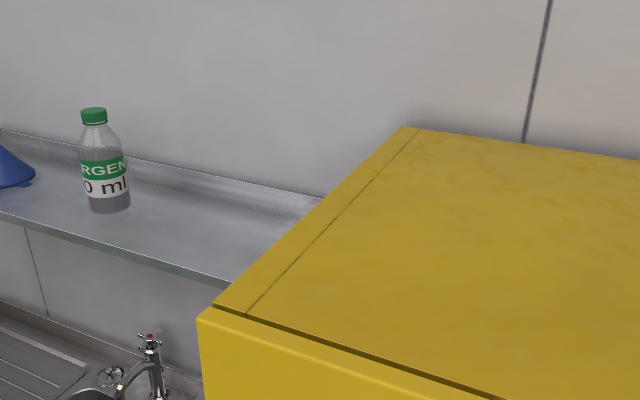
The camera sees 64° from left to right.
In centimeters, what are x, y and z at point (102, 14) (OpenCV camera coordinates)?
(-39.1, -33.3, 92.3)

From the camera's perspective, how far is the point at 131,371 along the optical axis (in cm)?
112.9

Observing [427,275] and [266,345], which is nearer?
[266,345]

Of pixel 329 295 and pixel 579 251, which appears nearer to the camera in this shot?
pixel 329 295

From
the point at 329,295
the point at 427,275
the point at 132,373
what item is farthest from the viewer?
the point at 132,373

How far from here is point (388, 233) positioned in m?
0.458

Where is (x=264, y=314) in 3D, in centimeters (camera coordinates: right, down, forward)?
(-3.8, 7.9, 35.4)

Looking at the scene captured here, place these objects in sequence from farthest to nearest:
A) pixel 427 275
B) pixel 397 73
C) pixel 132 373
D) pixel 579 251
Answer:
pixel 132 373 → pixel 397 73 → pixel 579 251 → pixel 427 275

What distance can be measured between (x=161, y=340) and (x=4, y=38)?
0.746 m

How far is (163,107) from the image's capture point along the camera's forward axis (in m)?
0.948

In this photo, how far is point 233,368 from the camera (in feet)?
1.158

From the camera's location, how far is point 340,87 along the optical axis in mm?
781

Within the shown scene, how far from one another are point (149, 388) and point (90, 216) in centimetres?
56.7

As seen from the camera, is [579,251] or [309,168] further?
[309,168]

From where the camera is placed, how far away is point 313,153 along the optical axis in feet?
2.782

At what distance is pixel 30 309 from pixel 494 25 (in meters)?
1.402

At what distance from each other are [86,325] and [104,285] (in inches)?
7.42

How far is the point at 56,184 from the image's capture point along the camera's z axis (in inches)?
40.28

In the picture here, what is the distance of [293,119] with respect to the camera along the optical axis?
839 mm

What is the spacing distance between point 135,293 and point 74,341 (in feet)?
1.086

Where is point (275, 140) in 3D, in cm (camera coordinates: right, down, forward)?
(-7.5, -10.1, 87.0)

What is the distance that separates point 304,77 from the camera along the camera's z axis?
2.625ft

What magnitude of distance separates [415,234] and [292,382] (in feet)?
0.602
